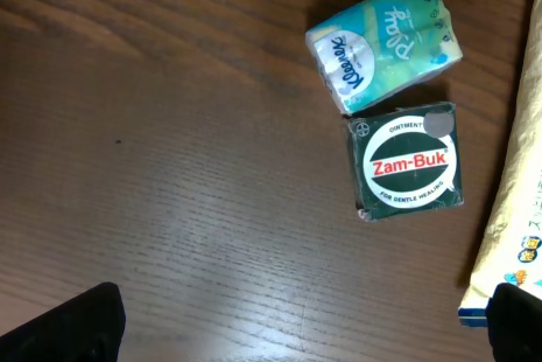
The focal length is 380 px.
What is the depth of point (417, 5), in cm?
20.2
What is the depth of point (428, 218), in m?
0.26
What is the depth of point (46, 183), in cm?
24.4
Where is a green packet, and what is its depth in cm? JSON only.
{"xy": [384, 44], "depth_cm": 20.3}
